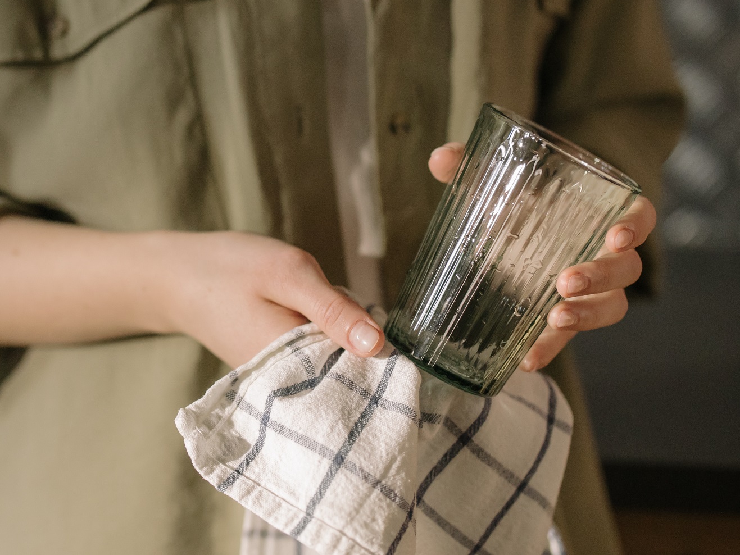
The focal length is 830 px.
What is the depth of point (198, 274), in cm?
41.3
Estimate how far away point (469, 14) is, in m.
0.514
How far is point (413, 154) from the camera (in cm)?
52.5
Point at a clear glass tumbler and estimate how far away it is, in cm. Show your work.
Position in the image: (503, 250)
Edge pixels: (432, 374), (564, 139)
Size in the image = sqrt((564 - 432)^2 + (374 - 139)^2) = 270 px
True size ≈ 12.0 cm
Distance = focal length * true size / size in the image = 830 * 12.0 / 270 = 36.9 cm
